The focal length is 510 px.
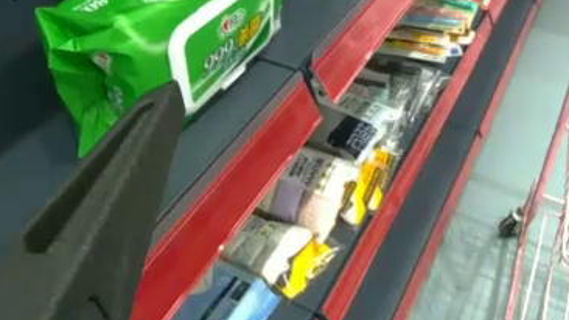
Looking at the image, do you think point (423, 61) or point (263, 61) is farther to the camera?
point (423, 61)

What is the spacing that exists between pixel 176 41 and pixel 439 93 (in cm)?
76.5

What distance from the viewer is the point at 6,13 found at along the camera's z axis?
1.804ft

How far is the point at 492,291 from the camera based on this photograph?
1.235 meters

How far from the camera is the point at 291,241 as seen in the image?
2.512 feet

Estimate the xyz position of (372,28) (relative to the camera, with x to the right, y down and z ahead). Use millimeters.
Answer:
(86, -127, 490)

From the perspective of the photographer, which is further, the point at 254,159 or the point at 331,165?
the point at 331,165

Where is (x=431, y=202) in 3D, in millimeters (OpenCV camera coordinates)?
(368, 108, 1269)

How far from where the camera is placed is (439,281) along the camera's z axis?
1.259 metres

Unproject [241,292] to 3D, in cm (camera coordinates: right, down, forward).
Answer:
(-5.4, 17.5, 71.1)

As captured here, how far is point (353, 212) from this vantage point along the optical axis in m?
0.811

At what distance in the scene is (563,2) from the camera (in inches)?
78.08

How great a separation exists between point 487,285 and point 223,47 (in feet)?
3.613

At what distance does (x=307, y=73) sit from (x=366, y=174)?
41.5cm

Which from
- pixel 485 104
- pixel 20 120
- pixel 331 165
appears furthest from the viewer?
pixel 485 104

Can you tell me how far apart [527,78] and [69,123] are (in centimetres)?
165.3

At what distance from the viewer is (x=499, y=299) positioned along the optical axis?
1.219 metres

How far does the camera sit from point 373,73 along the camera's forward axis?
98.6cm

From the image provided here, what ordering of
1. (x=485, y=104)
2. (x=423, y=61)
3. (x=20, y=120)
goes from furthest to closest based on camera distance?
1. (x=485, y=104)
2. (x=423, y=61)
3. (x=20, y=120)

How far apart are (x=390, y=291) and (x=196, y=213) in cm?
88.1

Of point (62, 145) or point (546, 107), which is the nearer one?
point (62, 145)

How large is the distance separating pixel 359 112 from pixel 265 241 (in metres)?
0.256

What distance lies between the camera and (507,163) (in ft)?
4.816
